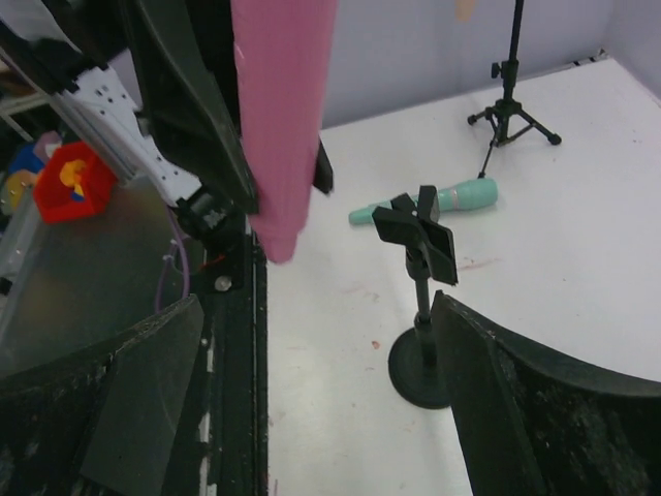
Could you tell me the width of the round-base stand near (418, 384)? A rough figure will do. 2 inches.
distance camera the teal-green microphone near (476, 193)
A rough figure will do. 25 inches.
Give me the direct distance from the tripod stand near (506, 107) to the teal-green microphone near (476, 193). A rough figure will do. 6 inches.
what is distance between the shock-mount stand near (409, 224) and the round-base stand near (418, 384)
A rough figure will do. 12 inches.
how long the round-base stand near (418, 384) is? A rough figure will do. 4 inches.
